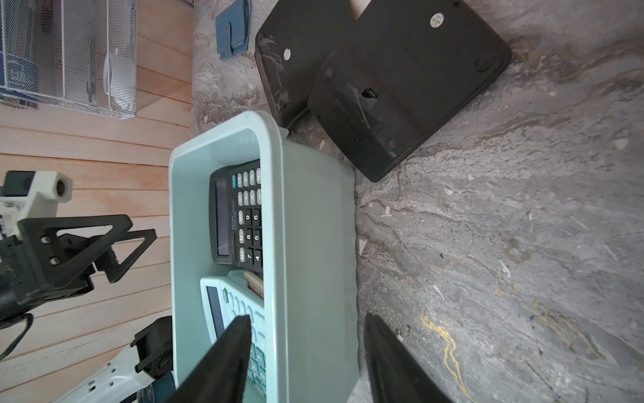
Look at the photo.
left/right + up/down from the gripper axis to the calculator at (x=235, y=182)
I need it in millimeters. 93 to the left, then 21 down
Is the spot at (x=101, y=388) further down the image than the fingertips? yes
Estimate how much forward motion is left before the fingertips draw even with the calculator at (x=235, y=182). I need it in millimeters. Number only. 196
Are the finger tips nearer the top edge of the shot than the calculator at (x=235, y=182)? no
